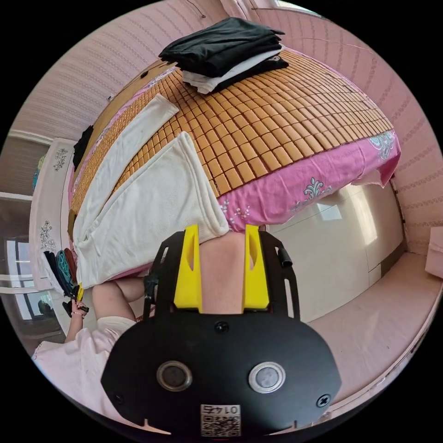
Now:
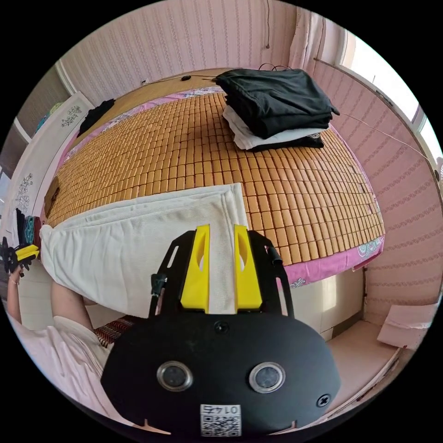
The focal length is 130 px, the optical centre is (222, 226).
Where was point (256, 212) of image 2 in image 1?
[236, 130]
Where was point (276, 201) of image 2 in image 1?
[253, 114]
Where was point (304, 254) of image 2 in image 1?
[304, 150]
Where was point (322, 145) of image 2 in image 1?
[287, 64]
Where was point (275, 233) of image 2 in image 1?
[262, 139]
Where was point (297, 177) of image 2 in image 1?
[269, 92]
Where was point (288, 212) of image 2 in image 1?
[269, 119]
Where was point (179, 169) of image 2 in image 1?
[160, 135]
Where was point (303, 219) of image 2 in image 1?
[289, 120]
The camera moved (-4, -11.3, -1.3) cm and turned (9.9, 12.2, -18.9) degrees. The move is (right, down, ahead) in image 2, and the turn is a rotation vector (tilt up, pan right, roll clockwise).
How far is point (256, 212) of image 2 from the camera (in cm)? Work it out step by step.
Match in image 1: (236, 130)
Lens distortion: too large to triangulate
Depth by eye ~ 27.2 cm
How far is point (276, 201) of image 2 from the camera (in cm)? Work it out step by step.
Match in image 1: (253, 114)
Lens distortion: too large to triangulate
Depth by eye ~ 27.5 cm
